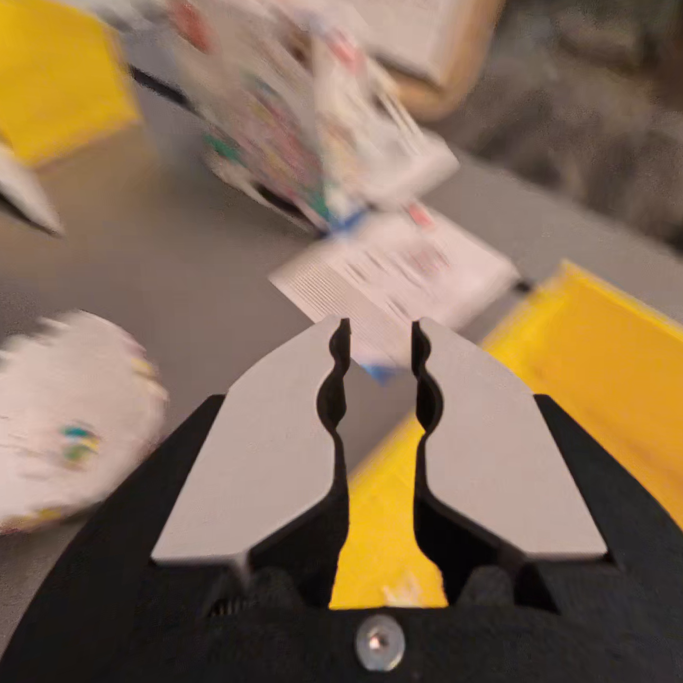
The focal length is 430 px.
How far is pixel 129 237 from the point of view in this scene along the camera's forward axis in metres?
0.47

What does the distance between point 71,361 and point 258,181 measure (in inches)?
10.51

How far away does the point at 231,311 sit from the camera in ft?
1.34

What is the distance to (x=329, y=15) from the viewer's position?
1.051 feet

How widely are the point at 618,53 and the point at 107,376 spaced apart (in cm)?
360.9

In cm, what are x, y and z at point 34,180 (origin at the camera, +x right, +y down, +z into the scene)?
(-34.3, -18.4, 52.8)

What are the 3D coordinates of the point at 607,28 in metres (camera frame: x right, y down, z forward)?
(1.915, -2.244, 2.866)

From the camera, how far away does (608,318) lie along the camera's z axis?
0.931 ft

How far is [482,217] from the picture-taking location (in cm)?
48.8

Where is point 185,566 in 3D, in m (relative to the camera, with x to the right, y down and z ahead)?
(-0.022, 0.033, 0.065)

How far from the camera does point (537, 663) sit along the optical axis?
1.80 inches

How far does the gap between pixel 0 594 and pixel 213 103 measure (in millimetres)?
429

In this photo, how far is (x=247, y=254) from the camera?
454 millimetres

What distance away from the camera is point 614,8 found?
10.305 feet

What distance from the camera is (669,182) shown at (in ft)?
5.80
